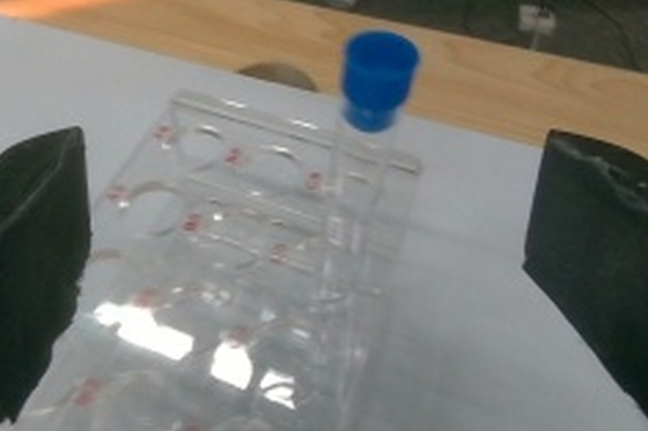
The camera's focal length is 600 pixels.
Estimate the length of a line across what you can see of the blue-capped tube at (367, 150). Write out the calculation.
Physical size ≈ 6.3 cm
Edges: (347, 293), (385, 30)
Apparent size = √((385 − 347)² + (293 − 30)²) = 266 px
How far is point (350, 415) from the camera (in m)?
0.186
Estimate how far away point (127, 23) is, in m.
0.375
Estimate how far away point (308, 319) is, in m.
0.136
